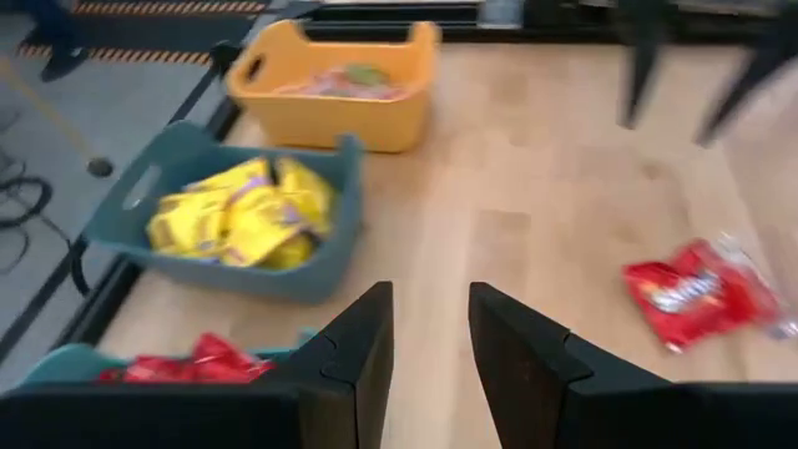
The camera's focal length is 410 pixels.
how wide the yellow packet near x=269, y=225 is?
~65 mm
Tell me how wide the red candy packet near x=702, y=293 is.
~70 mm
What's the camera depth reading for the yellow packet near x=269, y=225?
~343 mm
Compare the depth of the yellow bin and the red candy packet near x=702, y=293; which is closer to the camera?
The red candy packet
